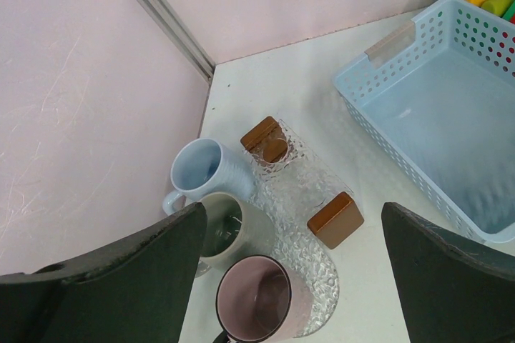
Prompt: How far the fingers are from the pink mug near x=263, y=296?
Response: 297 millimetres

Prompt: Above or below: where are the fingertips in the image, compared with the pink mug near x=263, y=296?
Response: above

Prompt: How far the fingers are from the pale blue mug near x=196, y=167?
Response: 382 millimetres

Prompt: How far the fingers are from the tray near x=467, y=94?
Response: 403 millimetres

